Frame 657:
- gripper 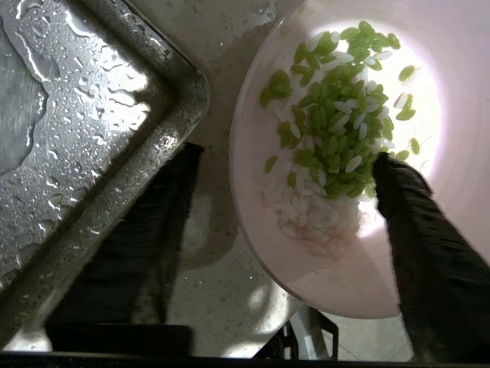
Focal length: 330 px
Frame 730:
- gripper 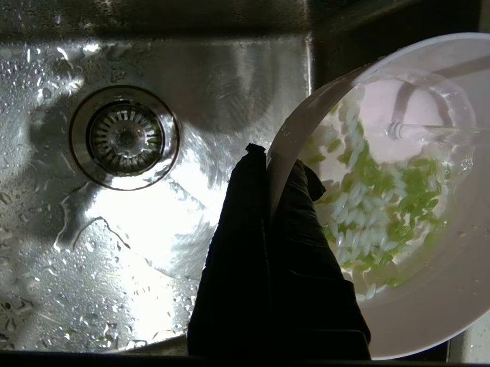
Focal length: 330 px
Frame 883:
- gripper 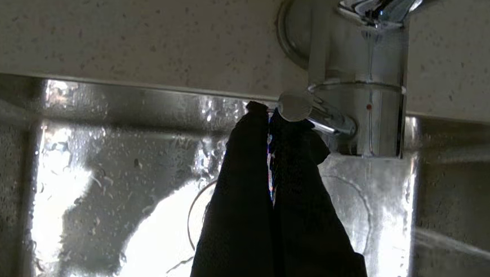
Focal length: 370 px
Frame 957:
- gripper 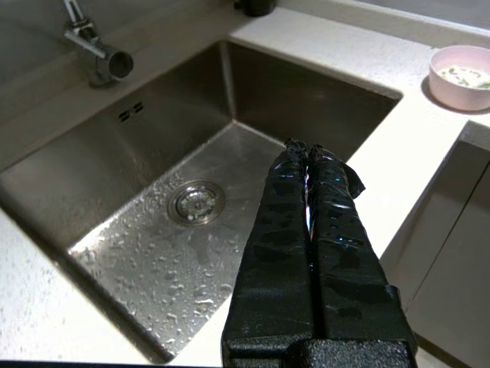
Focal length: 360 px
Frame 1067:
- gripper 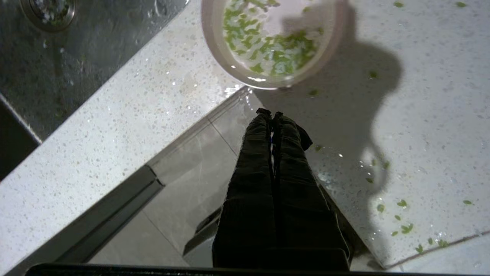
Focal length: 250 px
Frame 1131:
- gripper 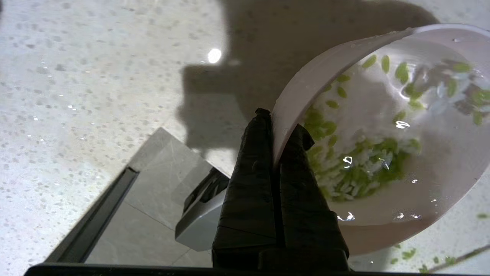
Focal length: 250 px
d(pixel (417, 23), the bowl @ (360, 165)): 89 millimeters
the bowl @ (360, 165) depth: 165 millimeters
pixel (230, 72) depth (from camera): 145 millimeters
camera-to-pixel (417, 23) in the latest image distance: 143 millimeters
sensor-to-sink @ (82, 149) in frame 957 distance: 599 millimeters
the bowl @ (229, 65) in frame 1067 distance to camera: 258 millimeters
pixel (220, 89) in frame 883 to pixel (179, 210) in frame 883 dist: 240 millimeters
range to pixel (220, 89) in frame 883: 228 millimeters
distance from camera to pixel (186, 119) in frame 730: 381 millimeters
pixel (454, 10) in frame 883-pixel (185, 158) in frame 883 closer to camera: pixel (454, 10) in frame 883
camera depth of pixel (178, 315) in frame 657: 171 millimeters
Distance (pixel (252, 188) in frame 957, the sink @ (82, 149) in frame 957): 310 millimeters
